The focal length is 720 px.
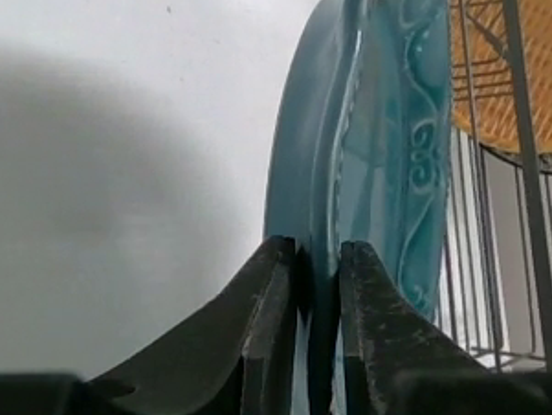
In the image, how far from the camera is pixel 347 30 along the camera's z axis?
15.3 cm

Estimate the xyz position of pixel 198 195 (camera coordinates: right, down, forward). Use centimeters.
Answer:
(-3.3, -0.6, 31.6)

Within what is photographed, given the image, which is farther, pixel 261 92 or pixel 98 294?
pixel 261 92

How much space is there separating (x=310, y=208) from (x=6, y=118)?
13.6 centimetres

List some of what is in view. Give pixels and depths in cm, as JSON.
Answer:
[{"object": "plate", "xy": [387, 70], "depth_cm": 19.1}]

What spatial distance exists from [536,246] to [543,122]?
0.171 meters

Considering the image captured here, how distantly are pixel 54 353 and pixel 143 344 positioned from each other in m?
0.042

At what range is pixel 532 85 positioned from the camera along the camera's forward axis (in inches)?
21.48

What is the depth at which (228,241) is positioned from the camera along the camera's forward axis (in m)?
0.331

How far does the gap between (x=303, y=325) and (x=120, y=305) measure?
5.84 inches

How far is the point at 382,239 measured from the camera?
200mm

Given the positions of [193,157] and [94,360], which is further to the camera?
[193,157]

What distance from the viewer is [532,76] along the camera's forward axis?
54.7cm

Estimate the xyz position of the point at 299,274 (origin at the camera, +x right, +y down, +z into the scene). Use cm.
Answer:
(0.5, 1.2, 13.3)

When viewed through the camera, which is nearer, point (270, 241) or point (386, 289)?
point (386, 289)

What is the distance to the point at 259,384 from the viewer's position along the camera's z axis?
77 millimetres

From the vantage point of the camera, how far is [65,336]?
246 mm

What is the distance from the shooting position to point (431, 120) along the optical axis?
0.692ft
